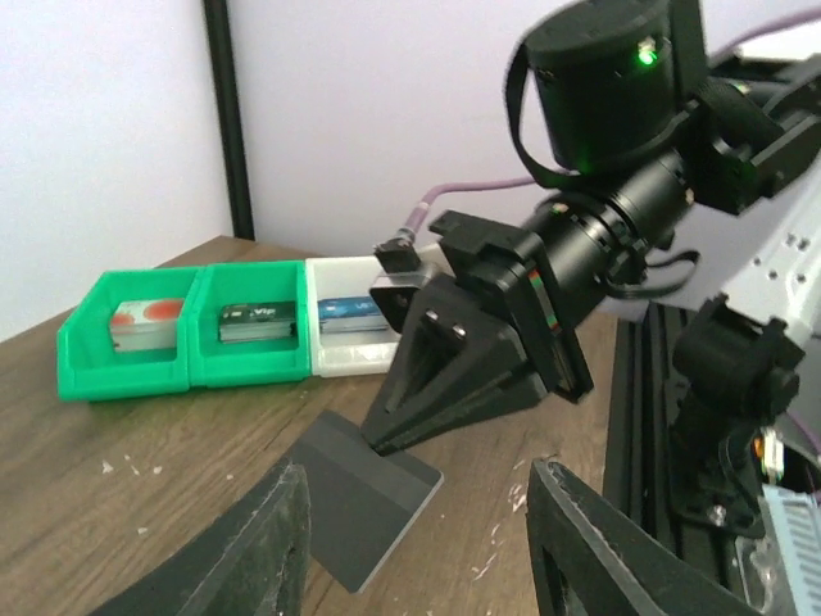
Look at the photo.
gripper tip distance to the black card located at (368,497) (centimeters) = 12
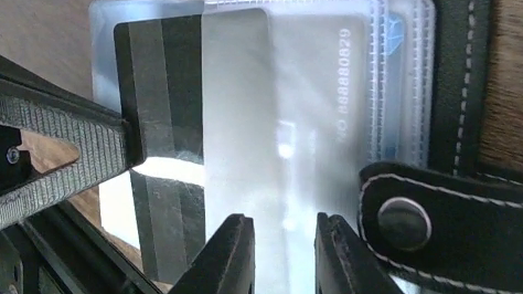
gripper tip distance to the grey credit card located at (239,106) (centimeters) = 4
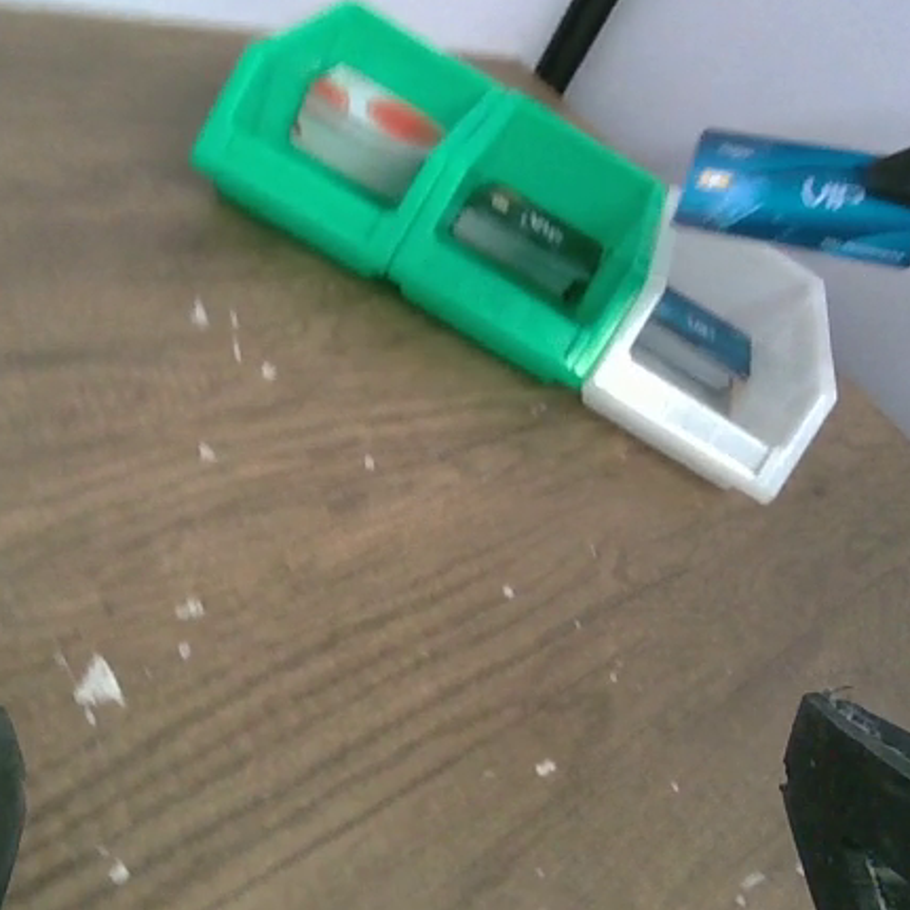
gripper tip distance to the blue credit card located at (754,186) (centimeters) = 29
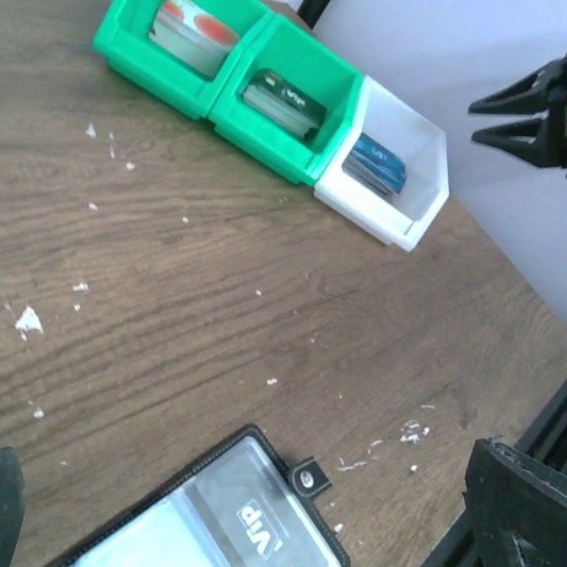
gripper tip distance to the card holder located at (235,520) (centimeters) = 20
